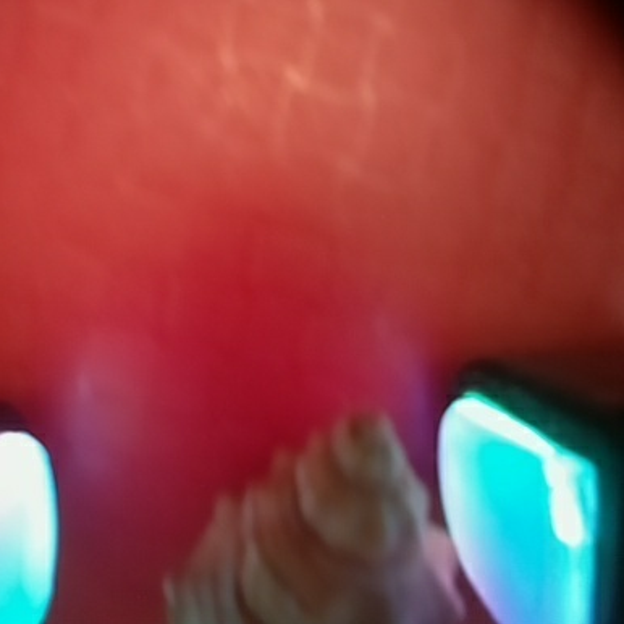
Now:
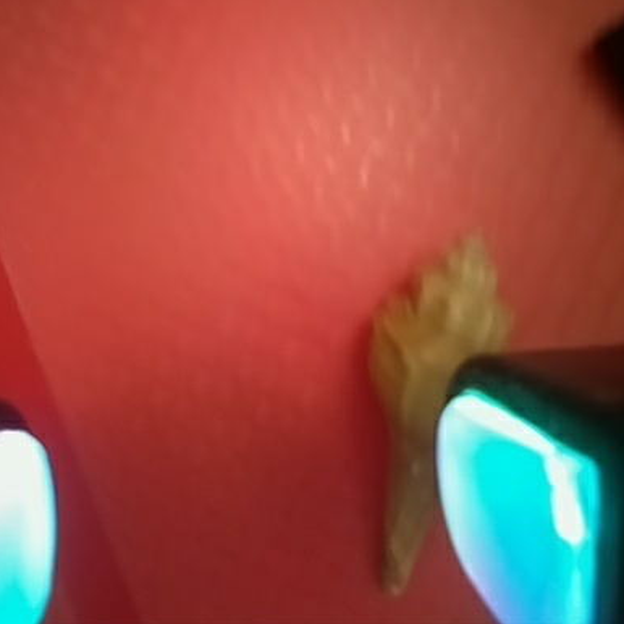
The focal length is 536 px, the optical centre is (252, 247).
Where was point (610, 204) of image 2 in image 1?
[582, 226]
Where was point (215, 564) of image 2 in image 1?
out of view
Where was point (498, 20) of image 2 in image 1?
out of view
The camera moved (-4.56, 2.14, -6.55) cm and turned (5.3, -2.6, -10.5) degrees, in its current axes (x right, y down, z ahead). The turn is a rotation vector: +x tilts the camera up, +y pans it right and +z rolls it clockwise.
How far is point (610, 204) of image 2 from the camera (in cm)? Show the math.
In image 1: (582, 226)
Lens distortion: too large to triangulate
Depth by eye ≈ 12.7 cm
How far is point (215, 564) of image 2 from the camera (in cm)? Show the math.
In image 1: out of view, so can't triangulate
Depth by eye ≈ 13.2 cm
